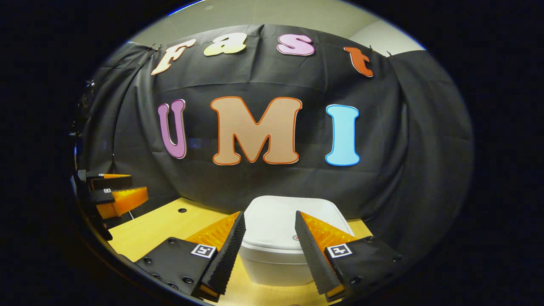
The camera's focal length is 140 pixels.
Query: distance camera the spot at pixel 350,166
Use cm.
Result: 50.4
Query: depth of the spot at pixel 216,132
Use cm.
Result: 47.9
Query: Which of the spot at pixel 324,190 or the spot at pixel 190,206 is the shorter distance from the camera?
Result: spot at pixel 324,190
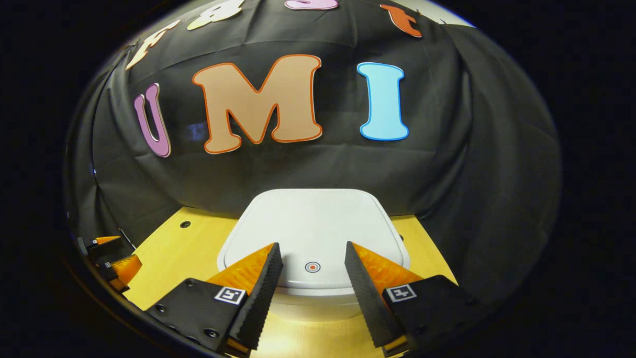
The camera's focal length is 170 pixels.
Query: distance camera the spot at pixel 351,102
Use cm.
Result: 41.5
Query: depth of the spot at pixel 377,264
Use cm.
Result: 10.7
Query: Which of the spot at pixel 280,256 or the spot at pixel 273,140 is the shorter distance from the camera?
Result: spot at pixel 280,256
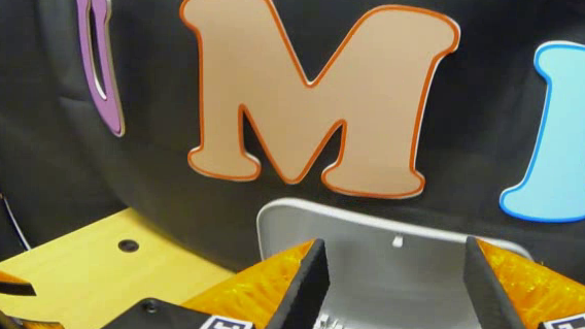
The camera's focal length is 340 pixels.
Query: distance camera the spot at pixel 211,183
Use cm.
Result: 52.5
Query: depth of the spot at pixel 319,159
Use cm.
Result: 43.4
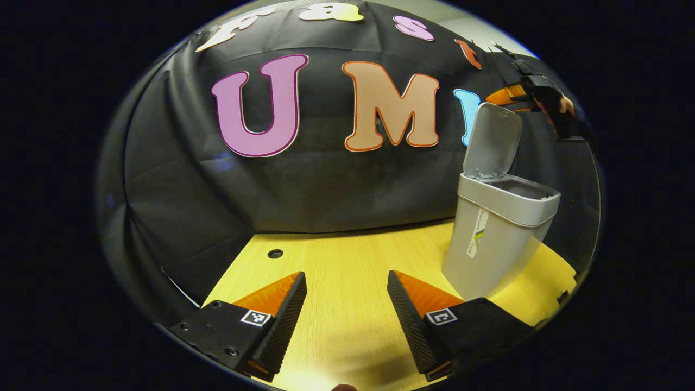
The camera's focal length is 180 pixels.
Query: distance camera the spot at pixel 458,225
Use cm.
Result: 30.9
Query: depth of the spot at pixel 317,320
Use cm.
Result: 26.8
